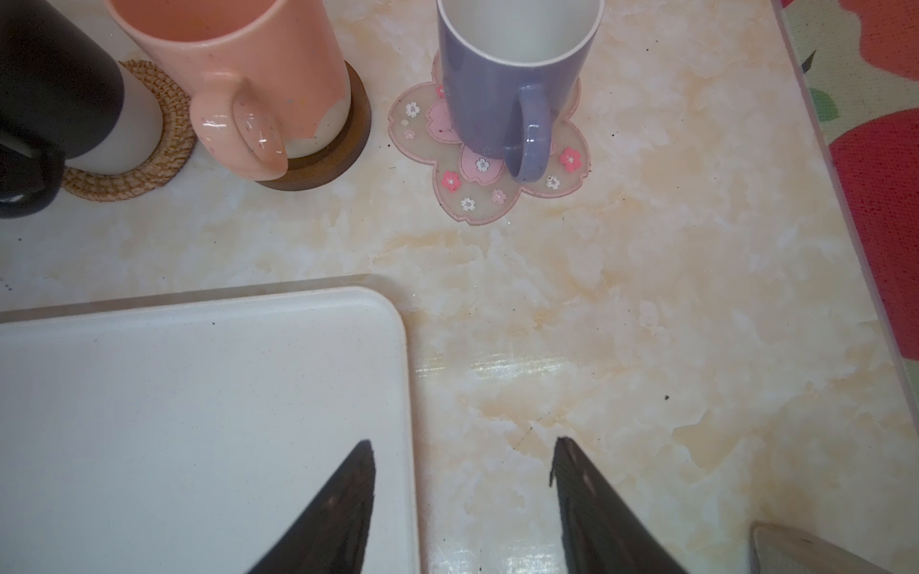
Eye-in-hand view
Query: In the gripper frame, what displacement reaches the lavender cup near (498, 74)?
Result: Right 1.7 centimetres, up 10.1 centimetres, forward 12.3 centimetres.
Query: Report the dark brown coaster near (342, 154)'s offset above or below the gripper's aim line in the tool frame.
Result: Up 5.9 centimetres.
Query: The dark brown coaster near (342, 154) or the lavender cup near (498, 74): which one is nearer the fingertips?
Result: The lavender cup.
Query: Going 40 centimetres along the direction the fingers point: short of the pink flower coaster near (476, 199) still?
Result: Nope.
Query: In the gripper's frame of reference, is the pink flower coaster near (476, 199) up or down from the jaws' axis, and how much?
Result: Up 3.1 centimetres.
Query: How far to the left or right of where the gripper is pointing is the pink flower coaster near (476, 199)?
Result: Right 1.0 centimetres.
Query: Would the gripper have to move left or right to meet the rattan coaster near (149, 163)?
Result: Left.
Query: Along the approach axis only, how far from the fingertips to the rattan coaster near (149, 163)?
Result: 17.6 centimetres.
